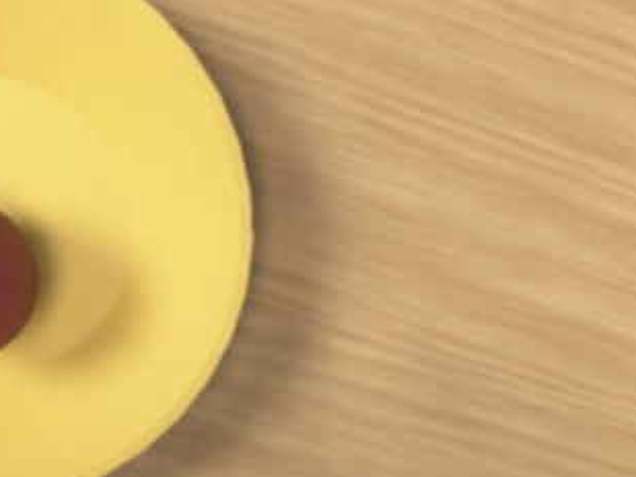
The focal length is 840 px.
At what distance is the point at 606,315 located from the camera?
0.252m

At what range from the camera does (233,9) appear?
9.39 inches

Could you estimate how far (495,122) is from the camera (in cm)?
24.7

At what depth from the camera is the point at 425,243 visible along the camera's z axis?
24.6cm

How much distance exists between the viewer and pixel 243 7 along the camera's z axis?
0.783 feet

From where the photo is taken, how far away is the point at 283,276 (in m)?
0.241

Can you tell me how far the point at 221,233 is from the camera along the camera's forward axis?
21.9cm
